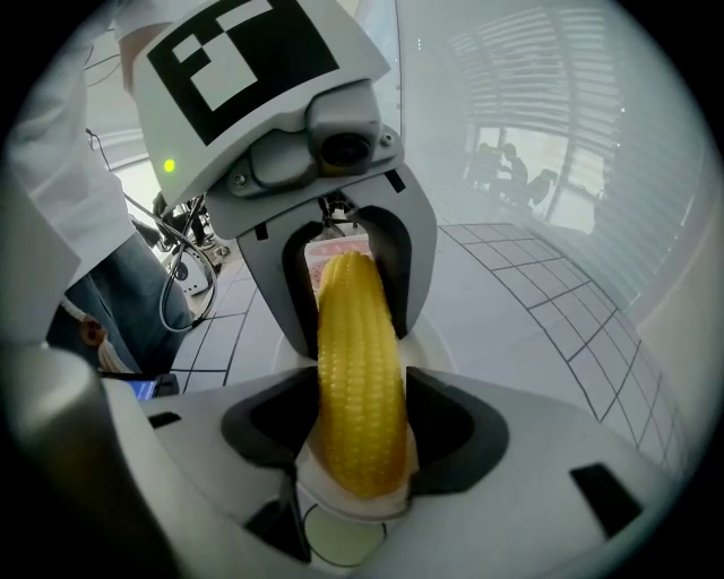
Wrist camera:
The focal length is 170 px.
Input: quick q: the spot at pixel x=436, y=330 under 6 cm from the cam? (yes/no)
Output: No
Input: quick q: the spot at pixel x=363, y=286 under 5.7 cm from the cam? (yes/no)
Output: No
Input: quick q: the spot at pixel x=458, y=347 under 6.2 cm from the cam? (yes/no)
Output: No
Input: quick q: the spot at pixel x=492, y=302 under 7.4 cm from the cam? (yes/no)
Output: No
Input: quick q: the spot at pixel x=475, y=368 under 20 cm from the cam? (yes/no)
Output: Yes
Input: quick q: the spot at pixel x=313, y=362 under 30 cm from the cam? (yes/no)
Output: Yes
